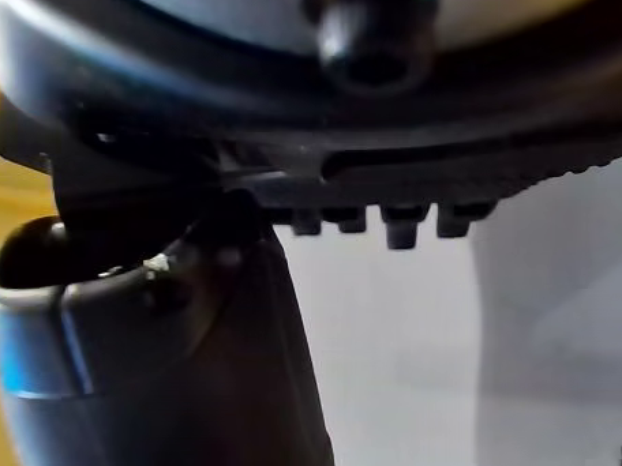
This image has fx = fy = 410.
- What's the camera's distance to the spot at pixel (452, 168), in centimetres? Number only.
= 7.4
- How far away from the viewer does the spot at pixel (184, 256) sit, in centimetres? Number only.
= 6.4
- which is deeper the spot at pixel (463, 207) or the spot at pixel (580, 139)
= spot at pixel (463, 207)
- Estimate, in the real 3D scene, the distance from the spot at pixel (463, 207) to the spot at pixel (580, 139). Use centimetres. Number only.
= 3.8
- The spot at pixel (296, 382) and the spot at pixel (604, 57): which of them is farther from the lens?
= spot at pixel (296, 382)
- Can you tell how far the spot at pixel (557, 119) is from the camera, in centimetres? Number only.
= 6.1
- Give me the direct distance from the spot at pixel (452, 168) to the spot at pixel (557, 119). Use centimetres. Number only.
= 1.8
